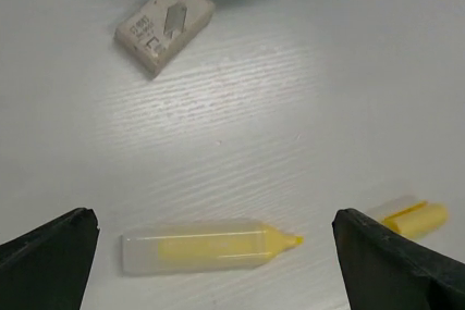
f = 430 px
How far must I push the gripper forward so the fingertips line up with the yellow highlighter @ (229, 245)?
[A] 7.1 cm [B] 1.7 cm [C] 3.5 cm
[C] 3.5 cm

